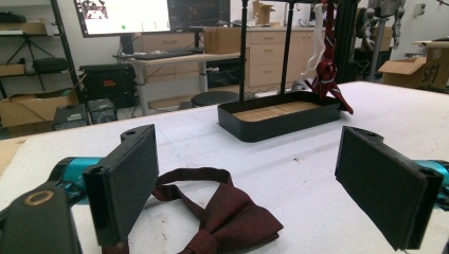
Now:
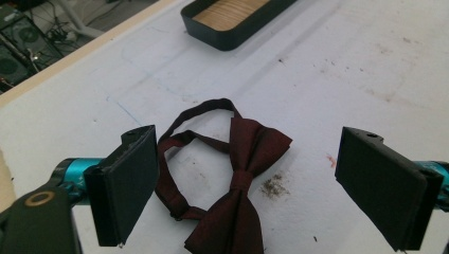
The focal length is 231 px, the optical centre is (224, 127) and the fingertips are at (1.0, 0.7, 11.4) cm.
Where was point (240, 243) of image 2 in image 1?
out of view
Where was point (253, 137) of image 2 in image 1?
[237, 208]
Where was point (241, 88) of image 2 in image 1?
[247, 171]
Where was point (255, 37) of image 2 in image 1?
[277, 139]
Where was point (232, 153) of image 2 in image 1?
[204, 214]
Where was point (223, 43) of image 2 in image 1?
[245, 135]
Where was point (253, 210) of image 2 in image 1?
out of view
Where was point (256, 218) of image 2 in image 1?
out of view
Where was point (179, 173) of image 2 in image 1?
[142, 226]
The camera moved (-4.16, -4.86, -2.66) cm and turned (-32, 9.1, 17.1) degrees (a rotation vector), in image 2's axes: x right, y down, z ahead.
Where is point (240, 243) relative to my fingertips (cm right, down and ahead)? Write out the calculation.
Same point in image 1: out of view, so can't triangulate
Estimated depth ~ 15.7 cm
Right of the camera = (x - centre x) * depth / focal length = (240 - 224) * 15.7 / 231 = 1.1 cm
Down from the camera = (y - centre y) * depth / focal length = (243 - 127) * 15.7 / 231 = 7.9 cm
Offset = (right, down, depth) - fingertips = (1.1, 7.9, 15.7) - (1.0, 0.7, 11.4) = (0.1, 7.2, 4.3) cm
If I closed now, would that point be between the fingertips? no
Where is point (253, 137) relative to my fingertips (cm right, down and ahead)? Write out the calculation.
Same point in image 1: (237, 208)
Lens distortion: small
With the camera's turn undone = (237, 208) rotated by (32, -9.1, -17.1) degrees = (203, 75)
Disparity in y = 75 - 137 = -62 px
Pixels from centre = 75 - 127 = -52 px
Depth = (focal length * move down - pixels from centre * move ahead) / disparity = (231 * (-4.86) - (-52) * (-2.66)) / (-62) = (-1122.66 - 138.32) / (-62) = -1260.98 / (-62) = 20.3 cm
Right of the camera = (x - centre x) * depth / focal length = (253 - 224) * 20.3 / 231 = 2.5 cm
Down from the camera = (y - centre y) * depth / focal length = (137 - 127) * 20.3 / 231 = 0.9 cm
Offset = (right, down, depth) - fingertips = (2.5, 0.9, 20.3) - (1.0, 0.7, 11.4) = (1.5, 0.2, 8.9) cm
If I closed now, would that point be between the fingertips? no
